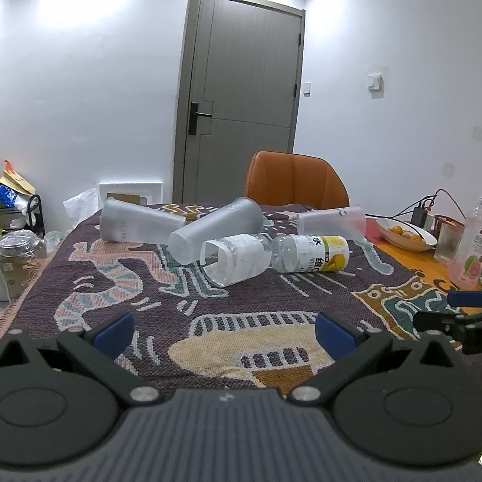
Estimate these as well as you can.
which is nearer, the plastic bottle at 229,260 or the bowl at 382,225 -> The plastic bottle
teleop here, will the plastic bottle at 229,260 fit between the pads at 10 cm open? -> Yes
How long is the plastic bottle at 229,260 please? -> 11 cm
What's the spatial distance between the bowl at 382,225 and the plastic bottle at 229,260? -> 58 cm
